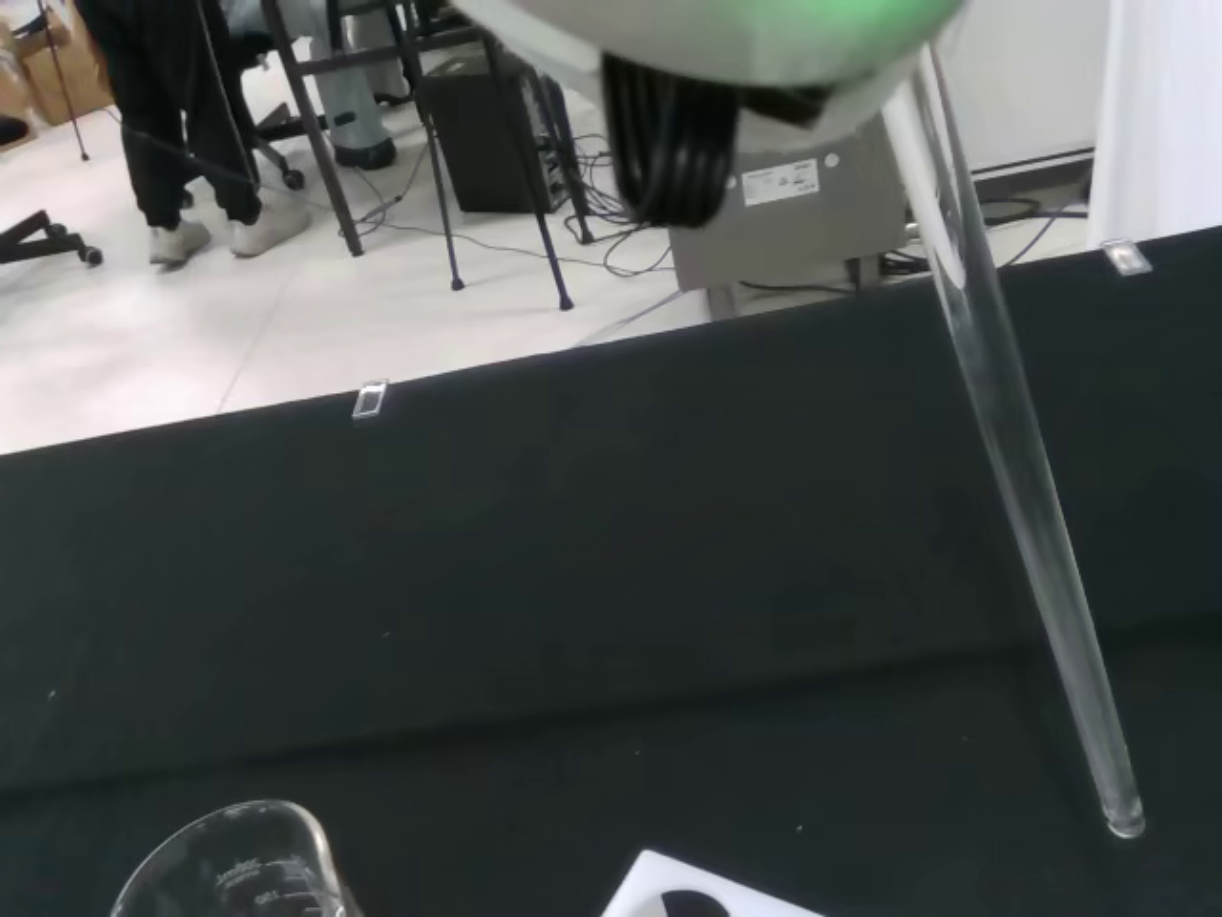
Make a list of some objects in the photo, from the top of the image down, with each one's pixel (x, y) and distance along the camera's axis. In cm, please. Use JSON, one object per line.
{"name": "cardboard box", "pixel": [58, 63], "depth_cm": 477.9}
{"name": "gray metal box", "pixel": [785, 216], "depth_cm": 218.9}
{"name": "black office chair", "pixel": [16, 245], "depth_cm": 354.8}
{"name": "clear glass beaker", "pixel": [258, 858], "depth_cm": 38.9}

